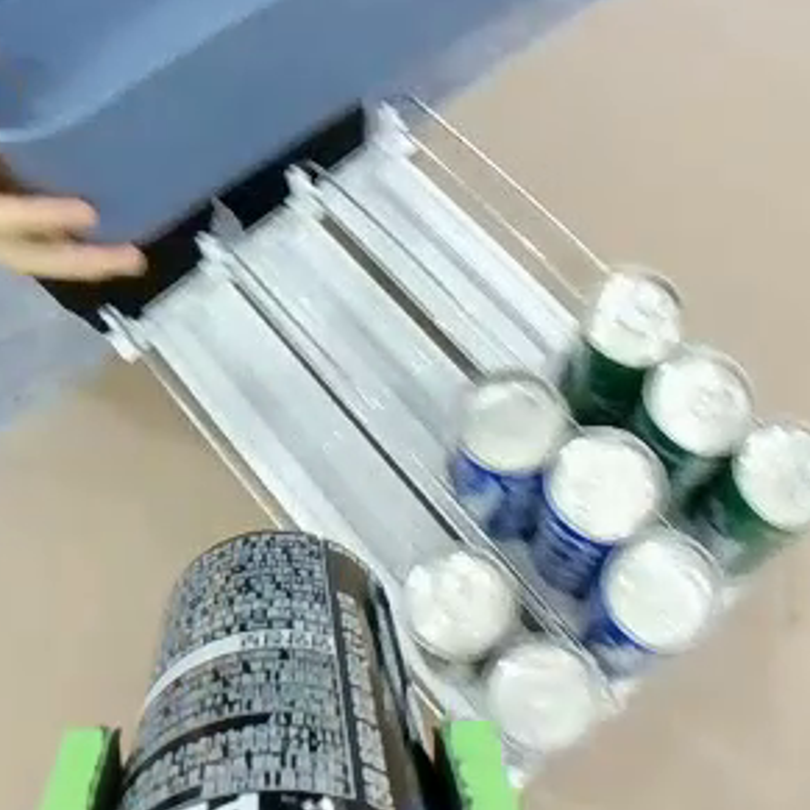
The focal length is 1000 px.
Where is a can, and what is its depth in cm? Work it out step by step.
Pixel: (510, 424)
Edge pixels: (457, 436), (544, 467)
Apparent size = sqrt((544 - 457)^2 + (467 - 436)^2) = 92 px
Real size ≈ 4.2 cm
Depth = focal length * real size / apparent size = 1000 * 4.2 / 92 = 45.7 cm
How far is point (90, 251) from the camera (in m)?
0.429
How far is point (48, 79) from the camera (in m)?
0.464
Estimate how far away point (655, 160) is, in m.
0.628
